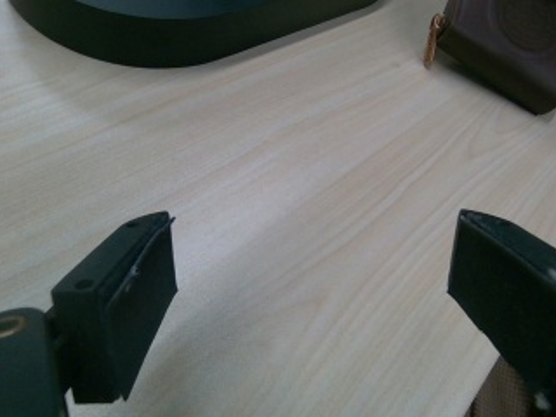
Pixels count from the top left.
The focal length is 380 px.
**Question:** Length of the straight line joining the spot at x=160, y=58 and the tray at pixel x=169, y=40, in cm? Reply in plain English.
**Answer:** The vector from the spot at x=160, y=58 to the tray at pixel x=169, y=40 has a length of 1.1 centimeters.

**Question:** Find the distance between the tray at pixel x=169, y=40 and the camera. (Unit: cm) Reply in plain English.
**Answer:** The tray at pixel x=169, y=40 is at a depth of 18.7 centimeters.

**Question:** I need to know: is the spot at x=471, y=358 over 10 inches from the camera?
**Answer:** no

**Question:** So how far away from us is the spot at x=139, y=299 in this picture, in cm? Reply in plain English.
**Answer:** The spot at x=139, y=299 has a depth from the camera of 7.7 centimeters.

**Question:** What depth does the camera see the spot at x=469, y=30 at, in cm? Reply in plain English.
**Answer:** The estimated depth of the spot at x=469, y=30 from the camera is 25.8 centimeters.

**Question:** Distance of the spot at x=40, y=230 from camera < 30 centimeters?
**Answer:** yes

